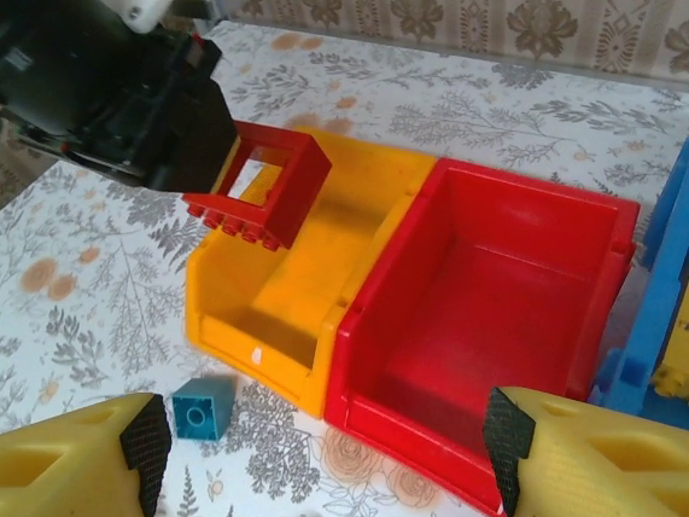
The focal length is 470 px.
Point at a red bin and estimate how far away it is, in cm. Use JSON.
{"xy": [476, 306], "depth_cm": 32.6}
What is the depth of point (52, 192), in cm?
54.6
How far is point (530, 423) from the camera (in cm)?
7.5
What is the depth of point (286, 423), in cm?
31.4
